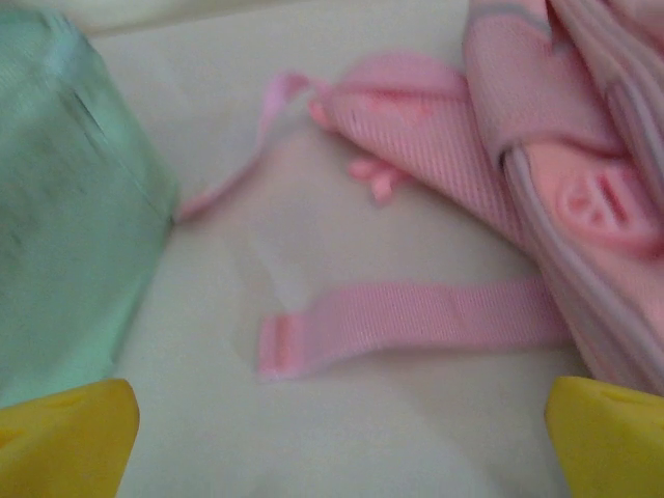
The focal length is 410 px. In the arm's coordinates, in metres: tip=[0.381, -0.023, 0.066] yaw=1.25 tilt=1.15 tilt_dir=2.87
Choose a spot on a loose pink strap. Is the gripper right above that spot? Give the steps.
Loose pink strap: at (415, 322)
Going straight down, the gripper lands at: (358, 453)
Gap right in the image ≈ 0.023 m
Gap up in the image ≈ 0.041 m
Image right, in the arm's axes = (cos(yaw), sin(yaw)) = (cos(1.25), sin(1.25)) = (0.315, 0.949)
Image up, in the arm's axes = (-sin(yaw), cos(yaw)) = (-0.949, 0.315)
Move = gap right × image right + gap up × image up = 0.023 × (0.315, 0.949) + 0.041 × (-0.949, 0.315) = (-0.032, 0.035) m
Goal = tip + move = (0.381, -0.023) + (-0.032, 0.035) = (0.349, 0.012) m
Length of the move = √((-0.032)² + 0.035²) = 0.047 m
Lined up (within 0.02 m)? 0.047 ≥ 0.02, so no
